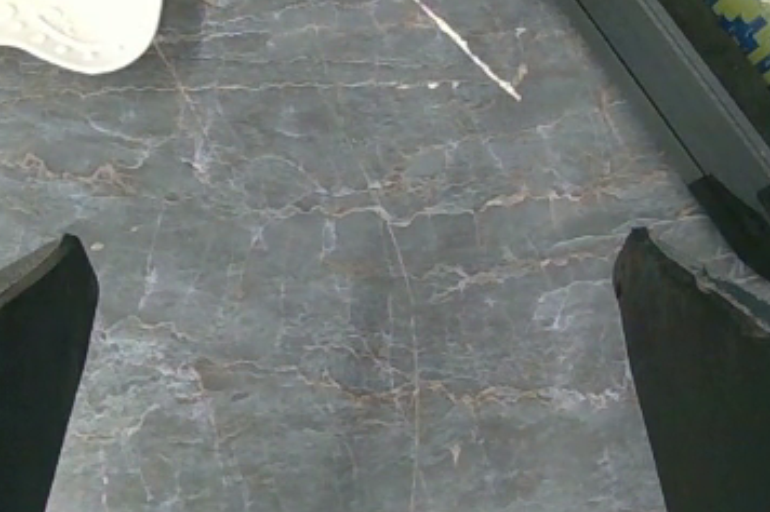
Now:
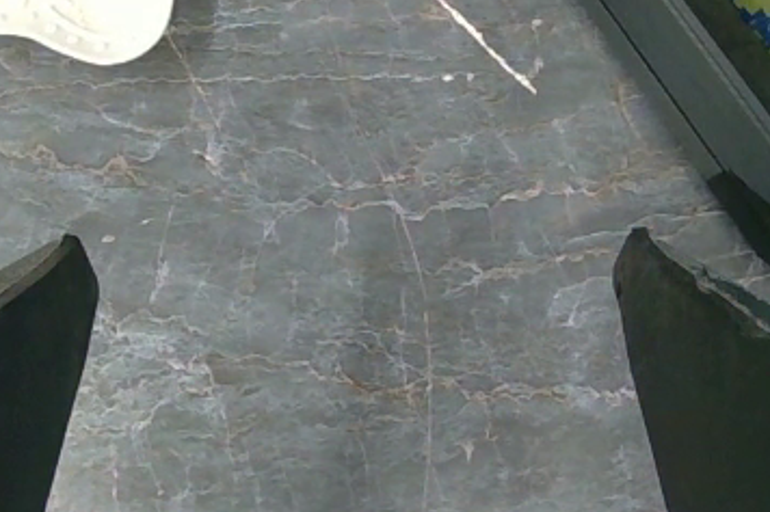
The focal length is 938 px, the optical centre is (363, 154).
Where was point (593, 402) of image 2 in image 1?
[578, 405]
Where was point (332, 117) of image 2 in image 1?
[318, 125]
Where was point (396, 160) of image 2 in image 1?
[383, 167]
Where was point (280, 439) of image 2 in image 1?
[268, 444]
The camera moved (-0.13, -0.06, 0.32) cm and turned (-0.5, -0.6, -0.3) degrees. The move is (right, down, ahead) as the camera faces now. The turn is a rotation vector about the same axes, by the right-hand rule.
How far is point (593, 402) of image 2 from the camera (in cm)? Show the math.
In image 1: (578, 405)
Lens distortion: small
Corrected for the turn = (578, 405) rotated by (0.5, 0.6, 0.3) degrees = (587, 398)
Parallax in x = 587 - 593 = -6 px, too small to triangulate
Estimated depth: about 26.8 cm
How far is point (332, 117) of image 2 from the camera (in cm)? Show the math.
In image 1: (318, 125)
Lens distortion: small
Corrected for the turn = (318, 125) rotated by (0.5, 0.6, 0.3) degrees = (328, 117)
Parallax in x = 328 - 332 = -4 px, too small to triangulate
Estimated depth: about 29.0 cm
